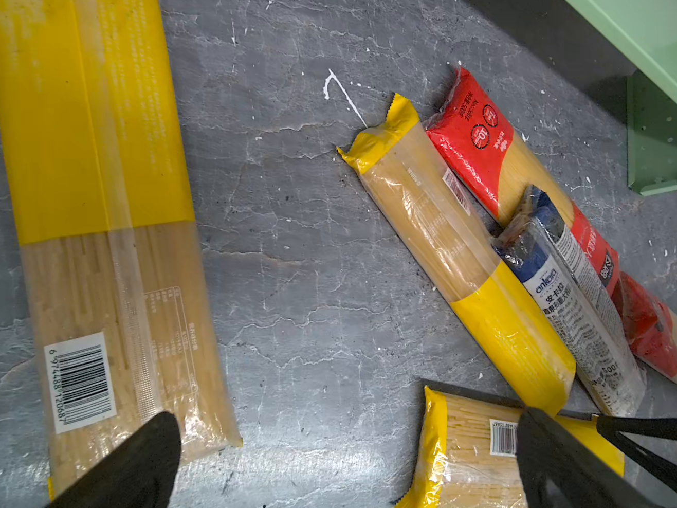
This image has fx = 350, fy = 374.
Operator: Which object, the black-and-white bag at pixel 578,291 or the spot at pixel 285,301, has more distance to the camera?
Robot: The black-and-white bag at pixel 578,291
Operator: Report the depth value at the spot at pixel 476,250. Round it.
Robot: 28 cm
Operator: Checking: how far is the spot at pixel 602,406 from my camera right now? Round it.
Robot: 38 cm
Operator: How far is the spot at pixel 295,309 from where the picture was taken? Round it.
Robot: 25 cm
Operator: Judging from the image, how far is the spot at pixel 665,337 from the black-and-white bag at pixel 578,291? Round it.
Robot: 17 cm
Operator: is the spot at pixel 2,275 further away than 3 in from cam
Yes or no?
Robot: Yes
